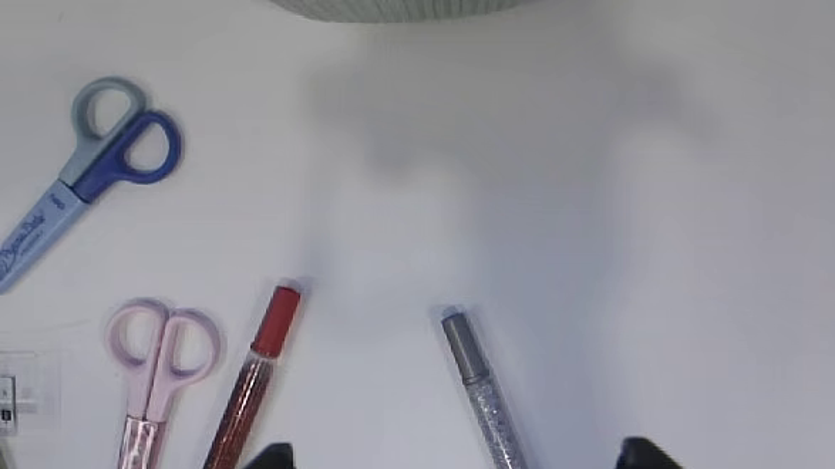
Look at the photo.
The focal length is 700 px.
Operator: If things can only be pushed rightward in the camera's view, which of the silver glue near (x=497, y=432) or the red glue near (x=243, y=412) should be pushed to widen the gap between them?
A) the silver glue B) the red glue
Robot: A)
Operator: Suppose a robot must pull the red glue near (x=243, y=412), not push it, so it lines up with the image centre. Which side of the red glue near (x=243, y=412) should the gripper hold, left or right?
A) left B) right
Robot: B)
